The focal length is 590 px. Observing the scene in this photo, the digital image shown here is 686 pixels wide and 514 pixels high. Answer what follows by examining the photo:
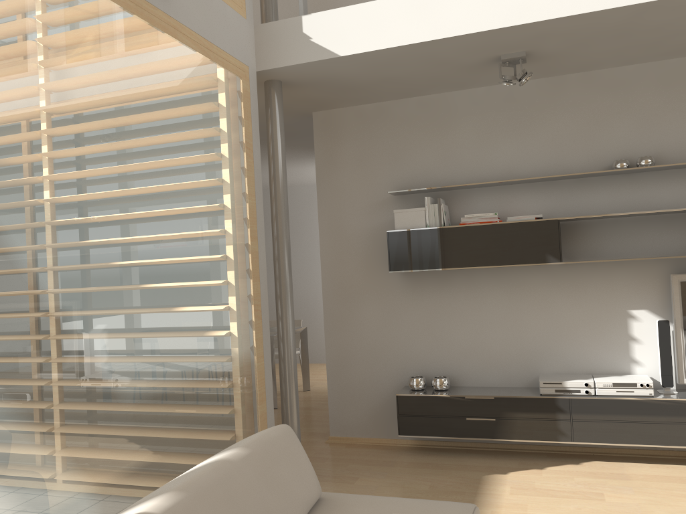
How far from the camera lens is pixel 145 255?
266 cm

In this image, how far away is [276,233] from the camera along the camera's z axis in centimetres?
399

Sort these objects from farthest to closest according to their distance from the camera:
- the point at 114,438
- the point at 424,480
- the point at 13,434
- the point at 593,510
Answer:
1. the point at 424,480
2. the point at 593,510
3. the point at 114,438
4. the point at 13,434

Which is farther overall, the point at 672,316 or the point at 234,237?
the point at 672,316

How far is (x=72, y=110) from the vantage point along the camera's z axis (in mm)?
2296

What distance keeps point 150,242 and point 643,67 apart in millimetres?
3489

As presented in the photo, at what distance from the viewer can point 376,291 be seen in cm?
471

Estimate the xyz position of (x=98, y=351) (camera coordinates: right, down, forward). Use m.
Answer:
(-0.97, 0.38, 2.35)

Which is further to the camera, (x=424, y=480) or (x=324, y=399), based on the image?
(x=324, y=399)

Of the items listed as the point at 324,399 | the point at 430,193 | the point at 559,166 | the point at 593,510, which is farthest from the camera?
the point at 324,399

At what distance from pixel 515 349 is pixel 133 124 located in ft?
10.1

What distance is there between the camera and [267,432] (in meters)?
2.05

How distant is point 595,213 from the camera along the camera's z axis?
419 cm

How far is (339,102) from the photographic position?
465 centimetres

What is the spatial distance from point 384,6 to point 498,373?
267 cm

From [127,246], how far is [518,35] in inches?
97.7

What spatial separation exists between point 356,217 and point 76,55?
2.73m

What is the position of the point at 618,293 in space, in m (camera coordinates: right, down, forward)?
(1.92, 0.25, 4.14)

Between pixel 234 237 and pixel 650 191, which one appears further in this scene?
pixel 650 191

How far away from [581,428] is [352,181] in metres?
2.45

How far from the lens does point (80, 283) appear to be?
2.28 m

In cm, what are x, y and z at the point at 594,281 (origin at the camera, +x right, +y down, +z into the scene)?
(177, 17, 419)

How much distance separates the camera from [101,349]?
7.78 feet
